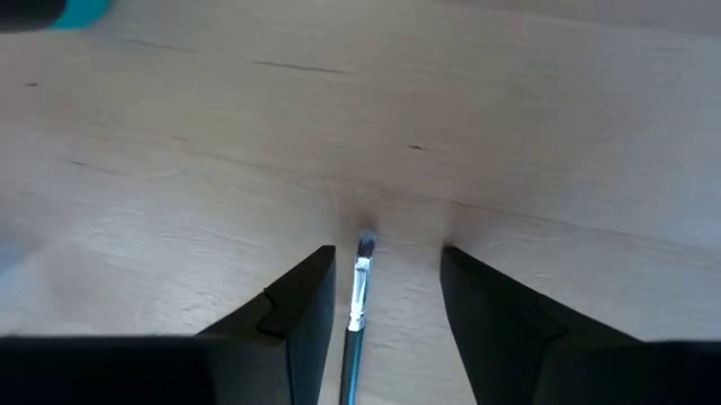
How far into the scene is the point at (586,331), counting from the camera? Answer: roughly 2.4 in
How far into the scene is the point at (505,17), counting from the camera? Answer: roughly 2.7 in
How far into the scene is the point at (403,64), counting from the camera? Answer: roughly 2.9 in
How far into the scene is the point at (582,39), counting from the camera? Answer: roughly 2.6 in
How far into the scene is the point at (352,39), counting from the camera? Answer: roughly 2.9 in
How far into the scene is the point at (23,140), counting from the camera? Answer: roughly 3.8 in
